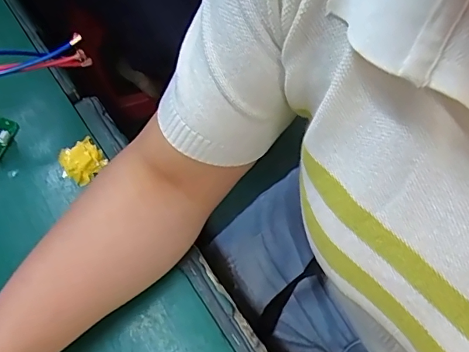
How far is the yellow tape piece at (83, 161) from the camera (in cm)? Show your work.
Edge pixels: (66, 176), (99, 148)
True size: about 4.2 cm
Size in the image = sqrt((99 - 66)^2 + (176 - 148)^2) = 43 px
Focal length: about 460 px
Depth = focal length * true size / size in the image = 460 * 4.2 / 43 = 44.9 cm
